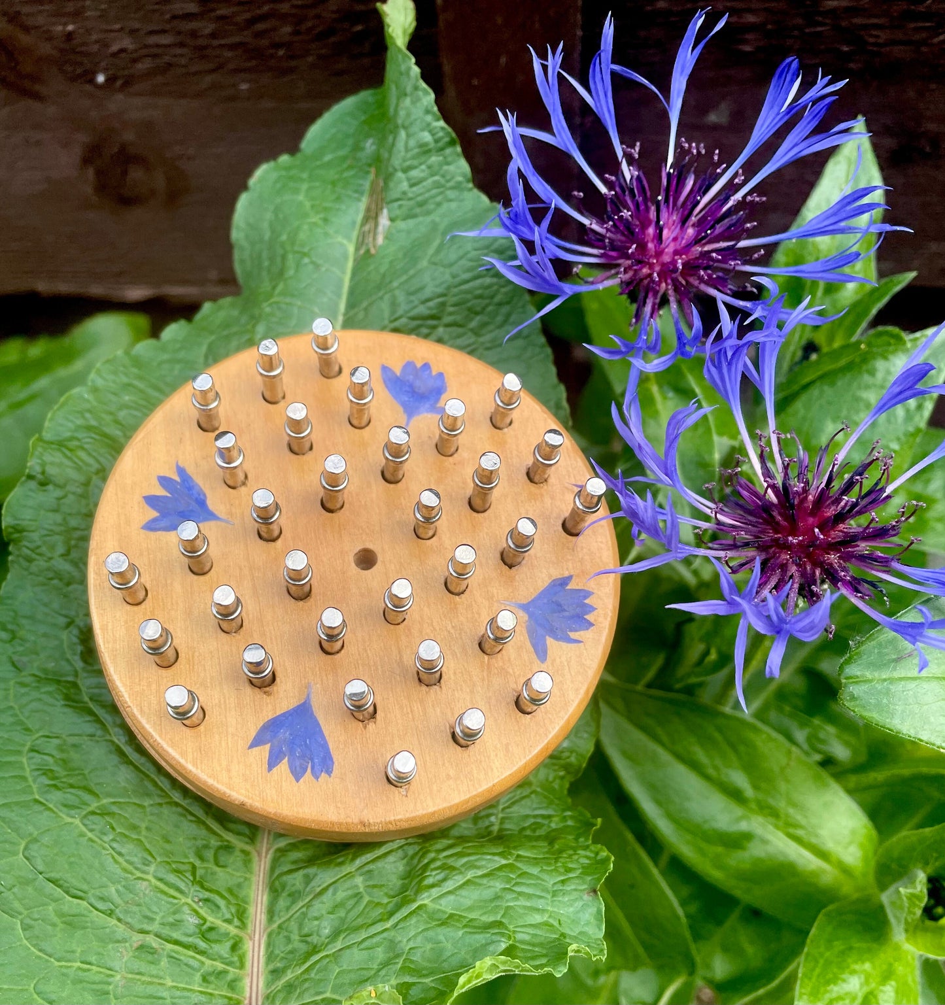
the pressed blue flower petal at x=295, y=742 how wide
15 millimeters
the purple flower center at x=810, y=525 how wide
37 millimeters
the metal peg at x=584, y=505 how wide
5 millimeters
the round wooden solitaire board at x=354, y=596 how wide
97 millimeters
the green leaf at x=738, y=802 how wide
33 millimeters
How far would I have to move to get from the pressed blue flower petal at x=295, y=742 to the green leaf at x=738, y=802 in a straight line?
97 millimeters
How far does the pressed blue flower petal at x=295, y=742 lie from the point of view of this shot?
246 millimeters
